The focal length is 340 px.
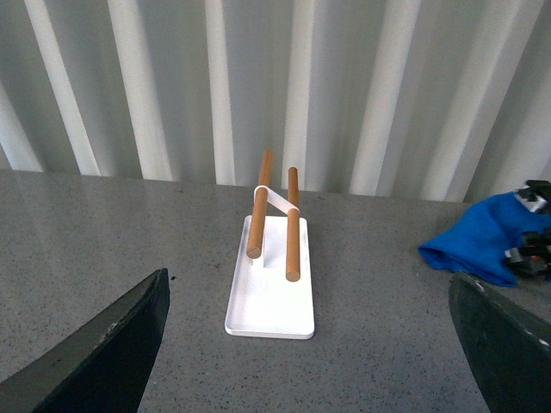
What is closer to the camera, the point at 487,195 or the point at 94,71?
the point at 94,71

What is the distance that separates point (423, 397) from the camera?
0.346 metres

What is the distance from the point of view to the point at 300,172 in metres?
0.685

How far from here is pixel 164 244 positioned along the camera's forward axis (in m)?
0.546

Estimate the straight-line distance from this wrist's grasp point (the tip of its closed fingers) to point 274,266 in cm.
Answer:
41.0

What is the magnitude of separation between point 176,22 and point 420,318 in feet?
1.957

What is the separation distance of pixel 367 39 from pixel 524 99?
31.4cm

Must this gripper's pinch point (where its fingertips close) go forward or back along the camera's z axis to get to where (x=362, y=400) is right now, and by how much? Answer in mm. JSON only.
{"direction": "forward", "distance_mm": 240}

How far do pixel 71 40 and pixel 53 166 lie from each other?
1.006ft

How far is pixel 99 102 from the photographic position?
0.669m

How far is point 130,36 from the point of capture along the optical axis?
0.564m

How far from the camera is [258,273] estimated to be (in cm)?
49.3

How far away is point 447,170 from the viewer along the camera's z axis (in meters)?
0.674

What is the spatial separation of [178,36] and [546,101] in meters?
0.654

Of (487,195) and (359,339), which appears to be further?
(487,195)

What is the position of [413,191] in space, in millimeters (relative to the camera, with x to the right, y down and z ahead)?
(297, -44, 736)

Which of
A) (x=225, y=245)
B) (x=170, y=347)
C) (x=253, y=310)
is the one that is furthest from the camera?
(x=225, y=245)

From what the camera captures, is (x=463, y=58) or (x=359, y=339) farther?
(x=463, y=58)

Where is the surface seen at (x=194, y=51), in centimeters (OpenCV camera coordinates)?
(-14.3, -28.4, 60.4)

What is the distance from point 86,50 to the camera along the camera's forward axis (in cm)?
61.4

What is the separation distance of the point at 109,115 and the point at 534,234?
0.765 m

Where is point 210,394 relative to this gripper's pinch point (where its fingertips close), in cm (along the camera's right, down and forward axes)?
(-7.3, 16.1, 23.9)

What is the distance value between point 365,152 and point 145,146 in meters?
0.436

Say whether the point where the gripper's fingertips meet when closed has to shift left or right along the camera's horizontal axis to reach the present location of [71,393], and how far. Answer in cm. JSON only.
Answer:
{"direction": "left", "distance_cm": 4.4}

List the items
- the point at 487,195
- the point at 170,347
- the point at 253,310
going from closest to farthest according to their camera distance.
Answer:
the point at 170,347
the point at 253,310
the point at 487,195

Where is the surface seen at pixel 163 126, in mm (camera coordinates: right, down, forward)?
(-215, -163, 659)

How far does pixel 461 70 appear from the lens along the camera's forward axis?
588 mm
